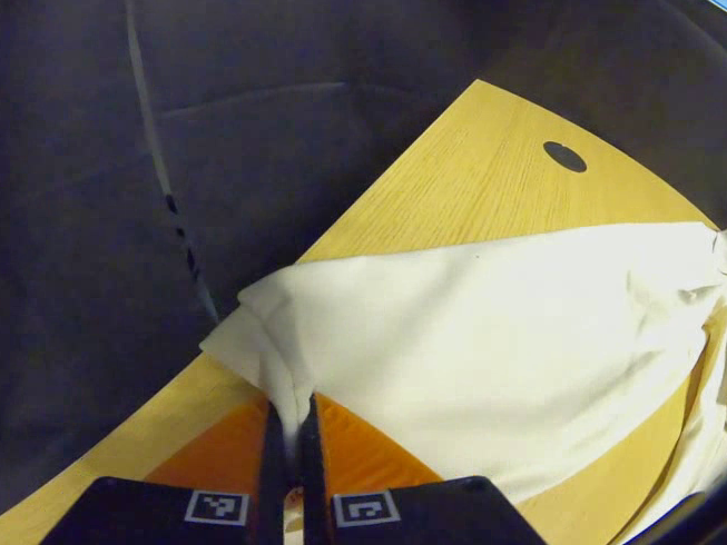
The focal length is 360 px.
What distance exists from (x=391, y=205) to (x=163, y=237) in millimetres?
355

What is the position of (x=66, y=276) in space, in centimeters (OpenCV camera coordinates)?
(-40.7, 1.6, 36.7)

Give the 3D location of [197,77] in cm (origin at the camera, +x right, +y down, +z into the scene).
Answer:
(-18.2, -25.6, 31.8)

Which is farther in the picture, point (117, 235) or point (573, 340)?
point (117, 235)

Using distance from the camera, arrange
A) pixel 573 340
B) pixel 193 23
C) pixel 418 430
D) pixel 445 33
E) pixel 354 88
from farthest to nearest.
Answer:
pixel 354 88 > pixel 445 33 > pixel 193 23 > pixel 573 340 > pixel 418 430

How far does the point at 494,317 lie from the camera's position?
212 mm

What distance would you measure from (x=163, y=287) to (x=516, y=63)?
642mm

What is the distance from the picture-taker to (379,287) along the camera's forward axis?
0.21m

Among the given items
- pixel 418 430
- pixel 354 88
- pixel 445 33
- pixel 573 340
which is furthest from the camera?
pixel 354 88

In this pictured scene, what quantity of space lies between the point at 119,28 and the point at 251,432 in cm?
41.4

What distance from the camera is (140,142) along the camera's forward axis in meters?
0.33

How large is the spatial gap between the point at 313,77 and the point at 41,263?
0.48m

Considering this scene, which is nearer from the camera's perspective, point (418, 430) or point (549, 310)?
point (418, 430)

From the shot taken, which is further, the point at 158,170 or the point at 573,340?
the point at 158,170

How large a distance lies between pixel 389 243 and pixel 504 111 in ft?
0.95

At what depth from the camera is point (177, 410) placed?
0.16 m

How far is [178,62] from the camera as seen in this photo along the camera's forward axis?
28.9cm

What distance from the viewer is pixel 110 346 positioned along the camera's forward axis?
47.5cm

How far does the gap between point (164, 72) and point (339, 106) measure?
25.9 centimetres

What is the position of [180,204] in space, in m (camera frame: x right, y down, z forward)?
(-0.250, -0.106, 0.435)

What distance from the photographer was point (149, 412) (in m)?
0.15

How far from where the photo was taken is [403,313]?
20.5 centimetres

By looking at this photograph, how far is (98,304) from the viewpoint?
0.43 m
